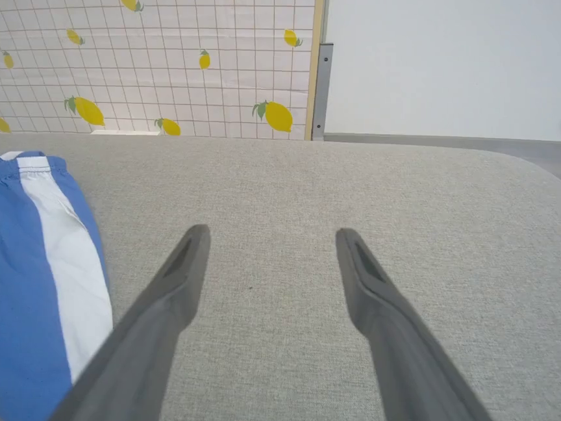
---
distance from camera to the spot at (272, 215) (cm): 31.5
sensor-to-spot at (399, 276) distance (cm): 26.6
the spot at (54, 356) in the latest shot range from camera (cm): 18.2
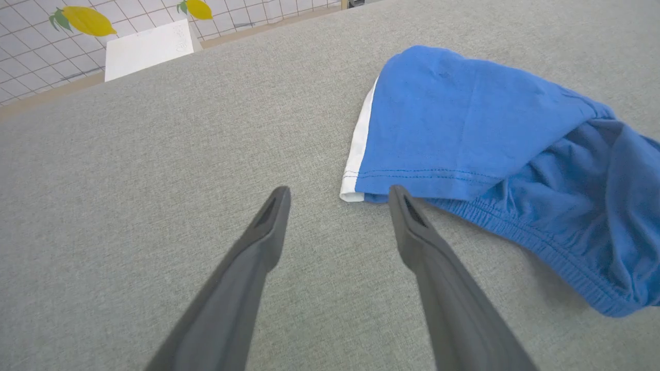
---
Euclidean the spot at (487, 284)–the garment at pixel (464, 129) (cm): 11.2
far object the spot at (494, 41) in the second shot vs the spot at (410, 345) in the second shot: spot at (494, 41) in the second shot
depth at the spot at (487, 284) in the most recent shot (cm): 17.3
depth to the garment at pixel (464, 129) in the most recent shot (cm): 18.0
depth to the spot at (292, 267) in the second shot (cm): 17.6
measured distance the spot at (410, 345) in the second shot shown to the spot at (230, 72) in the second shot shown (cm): 29.1
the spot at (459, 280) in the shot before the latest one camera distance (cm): 26.9
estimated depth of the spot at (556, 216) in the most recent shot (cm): 16.0
